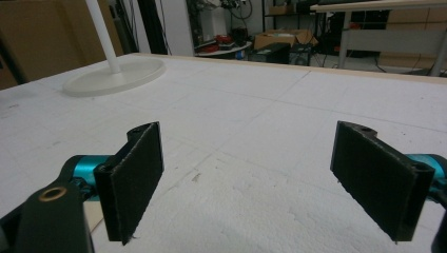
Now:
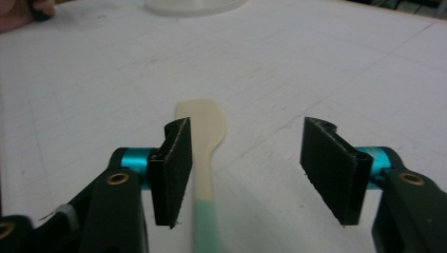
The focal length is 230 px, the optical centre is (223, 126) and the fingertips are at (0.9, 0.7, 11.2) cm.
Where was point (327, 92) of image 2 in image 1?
[218, 144]
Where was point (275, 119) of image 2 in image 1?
[166, 181]
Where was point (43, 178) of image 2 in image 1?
out of view
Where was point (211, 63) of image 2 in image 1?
[115, 136]
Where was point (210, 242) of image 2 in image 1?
out of view
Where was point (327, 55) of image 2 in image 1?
[223, 110]
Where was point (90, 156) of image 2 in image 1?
out of view
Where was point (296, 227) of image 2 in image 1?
out of view
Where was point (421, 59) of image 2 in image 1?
[300, 101]
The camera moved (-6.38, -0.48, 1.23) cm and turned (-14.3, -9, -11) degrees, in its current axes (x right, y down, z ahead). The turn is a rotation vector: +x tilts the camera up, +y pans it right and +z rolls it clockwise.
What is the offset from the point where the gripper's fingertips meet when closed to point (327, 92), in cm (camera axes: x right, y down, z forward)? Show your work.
Same point in image 1: (218, 144)
Lens distortion: small
Corrected for the turn = (218, 144) rotated by (14.3, 9, 11) degrees = (257, 89)
Parallax in x = 257 - 327 = -70 px
Pixels from centre = 257 - 223 = 34 px
Depth = (focal length * move right - pixels from centre * move ahead) / parallax = (230 * (-6.38) - 34 * 1.23) / (-70) = (-1467.4 - 41.82) / (-70) = -1509.22 / (-70) = 21.6 cm
Right of the camera = (x - centre x) * depth / focal length = (327 - 223) * 21.6 / 230 = 9.8 cm
Down from the camera = (y - centre y) * depth / focal length = (92 - 126) * 21.6 / 230 = -3.2 cm
From the fingertips = (right, down, depth) - fingertips = (9.8, -3.2, 21.6) - (0.9, 0.7, 11.2) = (8.9, -3.9, 10.4) cm
Between the fingers? no
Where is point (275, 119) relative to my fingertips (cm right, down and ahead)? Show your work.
Same point in image 1: (166, 181)
Lens distortion: small
Corrected for the turn = (166, 181) rotated by (14.3, 9, 11) degrees = (200, 114)
Parallax in x = 200 - 275 = -75 px
Pixels from centre = 200 - 223 = -23 px
Depth = (focal length * move right - pixels from centre * move ahead) / parallax = (230 * (-6.38) - (-23) * 1.23) / (-75) = (-1467.4 - (-28.29)) / (-75) = -1439.11 / (-75) = 19.2 cm
Right of the camera = (x - centre x) * depth / focal length = (275 - 223) * 19.2 / 230 = 4.3 cm
Down from the camera = (y - centre y) * depth / focal length = (119 - 126) * 19.2 / 230 = -0.6 cm
From the fingertips = (right, down, depth) - fingertips = (4.3, -0.6, 19.2) - (0.9, 0.7, 11.2) = (3.4, -1.3, 8.0) cm
Between the fingers? no
